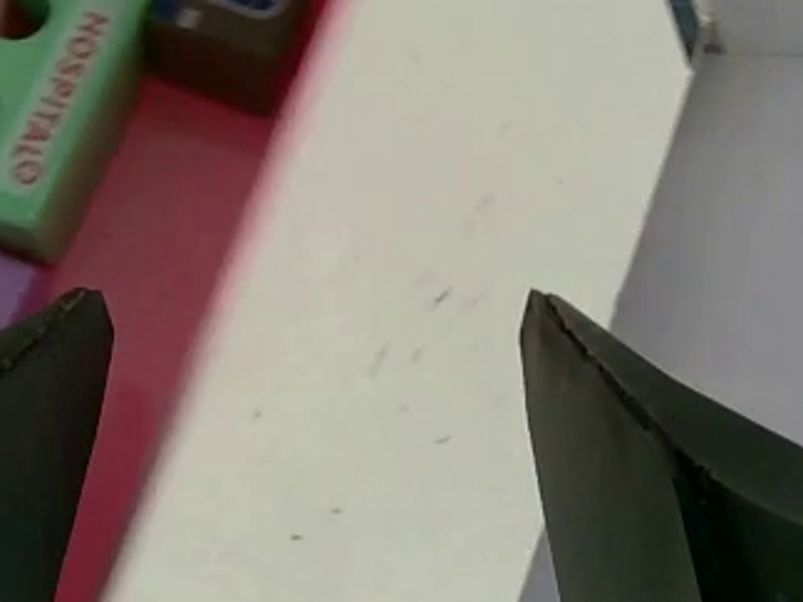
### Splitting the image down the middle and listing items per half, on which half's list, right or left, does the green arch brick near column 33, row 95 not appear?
right

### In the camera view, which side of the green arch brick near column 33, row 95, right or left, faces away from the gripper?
left

